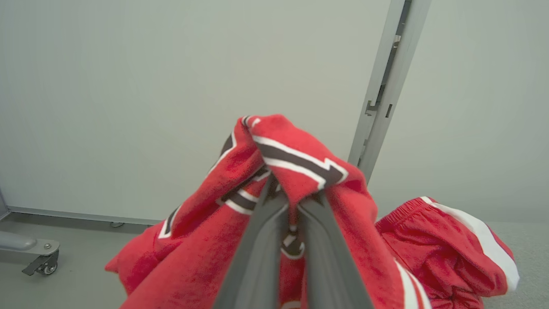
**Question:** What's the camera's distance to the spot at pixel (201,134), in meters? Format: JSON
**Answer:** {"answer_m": 0.64}

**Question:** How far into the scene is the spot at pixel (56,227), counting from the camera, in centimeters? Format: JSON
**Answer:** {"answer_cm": 78}

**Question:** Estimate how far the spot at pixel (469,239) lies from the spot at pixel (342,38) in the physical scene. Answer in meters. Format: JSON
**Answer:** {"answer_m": 0.46}

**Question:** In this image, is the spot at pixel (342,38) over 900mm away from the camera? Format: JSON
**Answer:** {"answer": false}

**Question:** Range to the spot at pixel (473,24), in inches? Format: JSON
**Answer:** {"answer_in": 21}

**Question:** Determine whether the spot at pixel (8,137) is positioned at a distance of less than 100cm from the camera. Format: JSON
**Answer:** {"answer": true}

